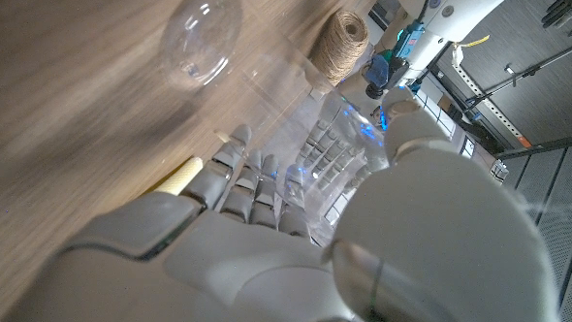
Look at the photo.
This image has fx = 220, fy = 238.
Comparing the spot at (94, 150) with the spot at (198, 169), the object at greater depth is the spot at (198, 169).
The real-world distance between the spot at (49, 185) and the spot at (198, 169) is approximately 14.2 centimeters.
The scene depth at the spot at (105, 48) is 9.1 centimeters.
The depth of the spot at (535, 7) is 131.8 centimeters.
Looking through the camera, the spot at (199, 31) is about 12.8 centimeters away.
